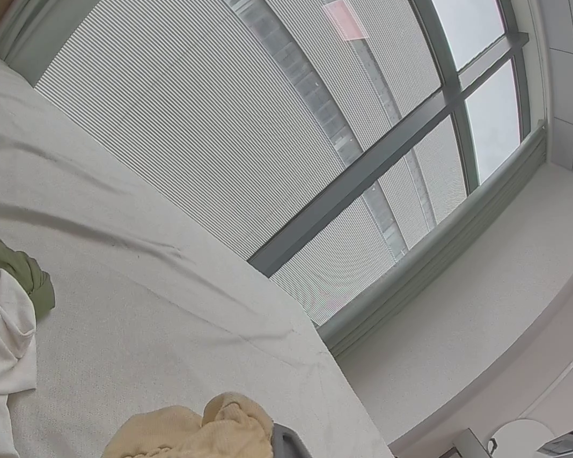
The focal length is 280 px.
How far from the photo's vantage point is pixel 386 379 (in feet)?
5.715

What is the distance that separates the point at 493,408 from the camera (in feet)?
5.585

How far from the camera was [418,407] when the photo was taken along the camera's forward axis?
154.6cm

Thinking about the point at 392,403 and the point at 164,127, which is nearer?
the point at 164,127

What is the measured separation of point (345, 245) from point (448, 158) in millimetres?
958

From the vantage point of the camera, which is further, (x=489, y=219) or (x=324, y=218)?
(x=489, y=219)

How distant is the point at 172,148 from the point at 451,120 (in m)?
1.650

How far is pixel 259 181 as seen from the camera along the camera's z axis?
53.95 inches

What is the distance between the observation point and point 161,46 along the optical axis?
91.5cm

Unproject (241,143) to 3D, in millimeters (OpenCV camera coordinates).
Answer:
(-194, -387, 1238)

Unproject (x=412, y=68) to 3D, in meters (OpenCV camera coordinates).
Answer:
(0.710, -0.918, 1.443)

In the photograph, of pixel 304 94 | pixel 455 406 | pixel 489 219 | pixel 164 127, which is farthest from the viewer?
pixel 489 219

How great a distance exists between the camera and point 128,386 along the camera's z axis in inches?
10.32

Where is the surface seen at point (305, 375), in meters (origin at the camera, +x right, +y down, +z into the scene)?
(0.064, 0.442, 0.775)

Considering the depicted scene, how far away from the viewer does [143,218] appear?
2.259 feet

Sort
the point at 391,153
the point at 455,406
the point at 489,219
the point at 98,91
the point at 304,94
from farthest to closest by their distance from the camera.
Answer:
1. the point at 489,219
2. the point at 455,406
3. the point at 391,153
4. the point at 304,94
5. the point at 98,91

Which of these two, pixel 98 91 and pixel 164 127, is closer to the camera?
pixel 98 91

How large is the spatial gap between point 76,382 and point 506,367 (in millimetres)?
2810

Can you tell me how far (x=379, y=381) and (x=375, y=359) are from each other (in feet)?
0.530

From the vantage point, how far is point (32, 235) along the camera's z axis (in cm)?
30.1

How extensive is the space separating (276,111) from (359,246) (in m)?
0.945

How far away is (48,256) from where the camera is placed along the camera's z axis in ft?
0.994

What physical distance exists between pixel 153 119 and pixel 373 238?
1.388 metres
